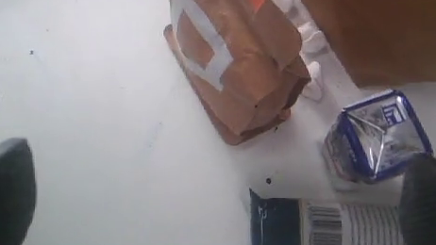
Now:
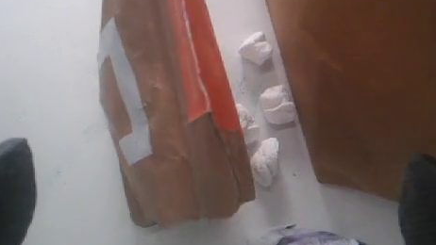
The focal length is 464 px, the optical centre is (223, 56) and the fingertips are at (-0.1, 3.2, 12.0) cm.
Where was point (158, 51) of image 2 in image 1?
out of view
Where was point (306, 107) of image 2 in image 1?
[332, 31]
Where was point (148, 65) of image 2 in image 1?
[214, 2]
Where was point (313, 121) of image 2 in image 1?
[340, 38]
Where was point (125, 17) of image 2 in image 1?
out of view
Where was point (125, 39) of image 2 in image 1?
out of view
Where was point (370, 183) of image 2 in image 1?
[398, 73]
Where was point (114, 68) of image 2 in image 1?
[189, 16]
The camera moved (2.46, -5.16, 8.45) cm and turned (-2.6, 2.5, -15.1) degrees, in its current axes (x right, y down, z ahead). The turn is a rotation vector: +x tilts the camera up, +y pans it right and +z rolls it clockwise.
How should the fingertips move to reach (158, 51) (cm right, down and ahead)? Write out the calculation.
In image 1: out of view, so can't triangulate
Depth by eye ≈ 18.6 cm
Right of the camera = (x - centre x) · depth / focal length = (158 - 223) · 18.6 / 464 = -2.6 cm
Down from the camera = (y - centre y) · depth / focal length = (51 - 56) · 18.6 / 464 = -0.2 cm
Offset = (right, down, depth) - fingertips = (-2.6, -0.2, 18.6) - (-0.1, 3.2, 12.0) = (-2.5, -3.4, 6.6) cm
Between the fingers? no
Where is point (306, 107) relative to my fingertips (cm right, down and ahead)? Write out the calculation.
In image 1: (332, 31)
Lens distortion: small
Corrected for the turn = (332, 31) rotated by (2.6, -2.5, 15.1) degrees = (317, 37)
Shift in y = 37 - 107 = -70 px
Pixels from centre = 37 - 56 = -19 px
Depth = (focal length · move down - pixels from centre · move ahead) / shift = (464 · (-5.16) - (-19) · 8.45) / (-70) = (-2394.24 - (-160.55)) / (-70) = -2233.69 / (-70) = 31.9 cm
Right of the camera = (x - centre x) · depth / focal length = (306 - 223) · 31.9 / 464 = 5.7 cm
Down from the camera = (y - centre y) · depth / focal length = (107 - 56) · 31.9 / 464 = 3.5 cm
Offset = (right, down, depth) - fingertips = (5.7, 3.5, 31.9) - (-0.1, 3.2, 12.0) = (5.8, 0.3, 19.9) cm
Between the fingers? no
